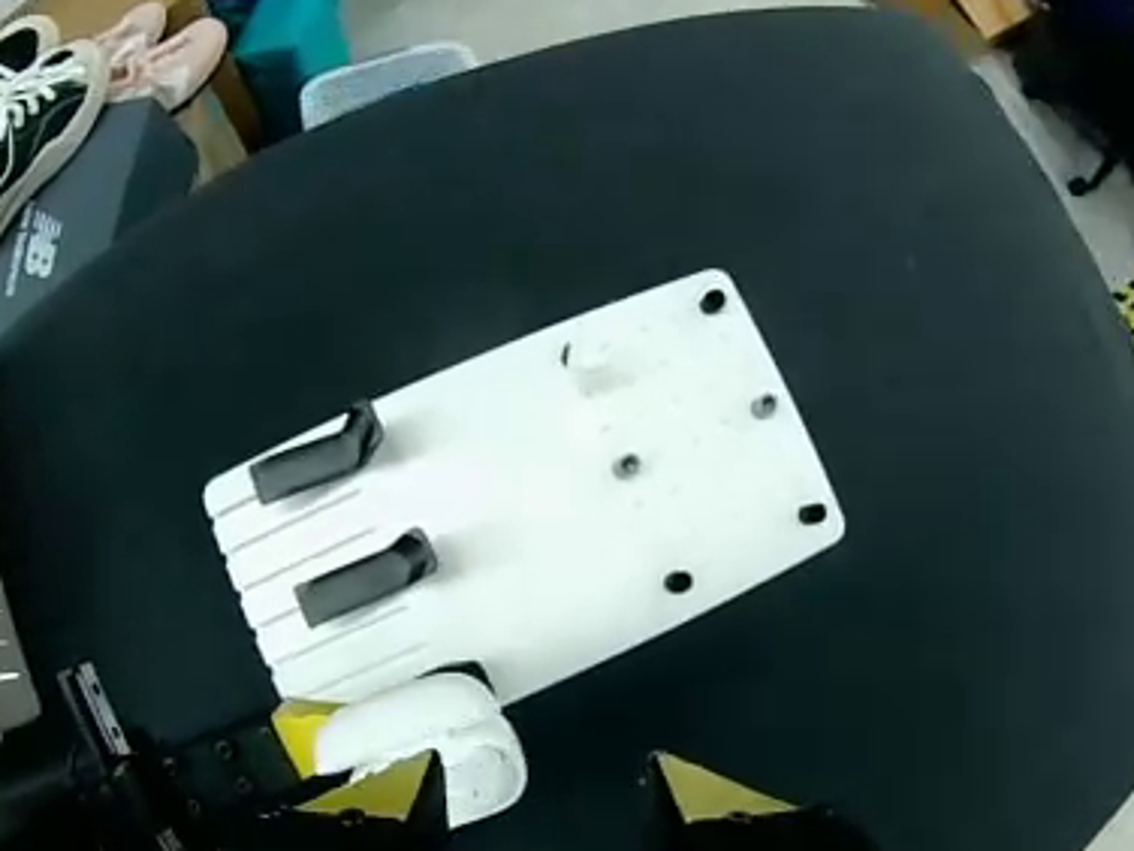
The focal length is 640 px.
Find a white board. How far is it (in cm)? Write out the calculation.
Location: (625, 448)
Opposite edges: (457, 365), (588, 666)
Span in the image = √((588 − 457)² + (666 − 365)²) = 328 px
Real span ≈ 16.0 cm
Depth = focal length × real span ÷ span in the image = 640 × 16.0 ÷ 328 = 31.2 cm
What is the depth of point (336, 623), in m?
0.29
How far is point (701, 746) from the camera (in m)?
0.31
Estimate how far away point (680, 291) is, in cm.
31.6
